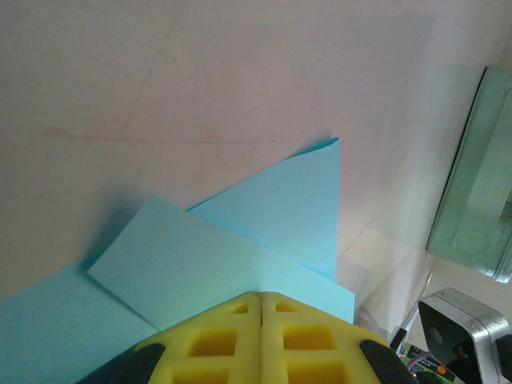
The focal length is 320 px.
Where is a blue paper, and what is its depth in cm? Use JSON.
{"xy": [285, 208], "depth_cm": 9.4}
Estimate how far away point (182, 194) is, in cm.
6.3
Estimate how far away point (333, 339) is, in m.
0.066
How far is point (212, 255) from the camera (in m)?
0.074
